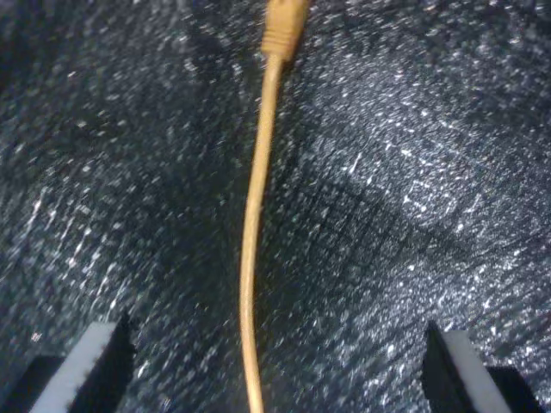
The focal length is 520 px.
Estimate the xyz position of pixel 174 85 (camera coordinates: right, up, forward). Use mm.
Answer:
(-47, 52, 230)

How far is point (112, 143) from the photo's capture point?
0.24 metres

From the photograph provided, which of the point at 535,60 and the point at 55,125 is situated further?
the point at 55,125

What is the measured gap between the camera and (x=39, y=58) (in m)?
0.23

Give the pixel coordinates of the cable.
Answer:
(249, 250)

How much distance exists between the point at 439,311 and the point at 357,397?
0.181ft

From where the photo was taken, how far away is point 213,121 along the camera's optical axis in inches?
9.08

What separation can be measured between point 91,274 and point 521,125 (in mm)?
202

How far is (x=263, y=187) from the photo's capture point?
23.2cm

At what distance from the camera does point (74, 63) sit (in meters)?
0.23

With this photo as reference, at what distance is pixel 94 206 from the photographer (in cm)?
24.4

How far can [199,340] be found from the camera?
247 mm

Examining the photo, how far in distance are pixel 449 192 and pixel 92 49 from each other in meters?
0.17

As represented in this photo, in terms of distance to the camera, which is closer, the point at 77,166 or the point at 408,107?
the point at 408,107

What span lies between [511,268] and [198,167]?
0.14m

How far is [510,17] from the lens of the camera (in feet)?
0.69

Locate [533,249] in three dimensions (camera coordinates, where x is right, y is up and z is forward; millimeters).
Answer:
(107, -19, 225)
